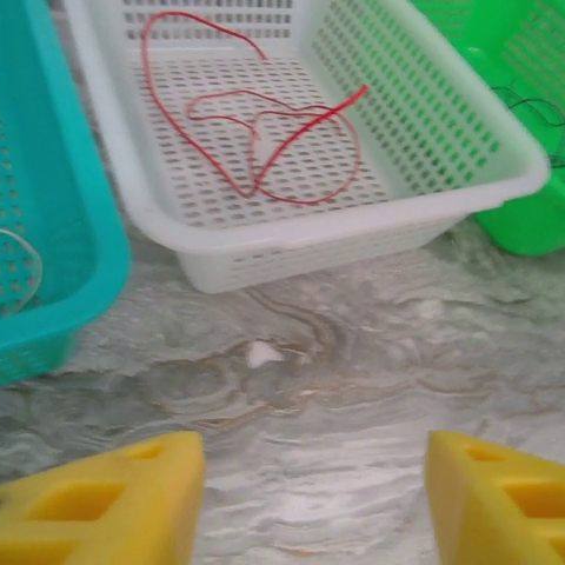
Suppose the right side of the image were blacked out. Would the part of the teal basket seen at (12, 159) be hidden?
no
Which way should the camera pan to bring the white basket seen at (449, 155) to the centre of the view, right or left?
right
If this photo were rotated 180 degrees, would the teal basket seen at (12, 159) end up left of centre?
no
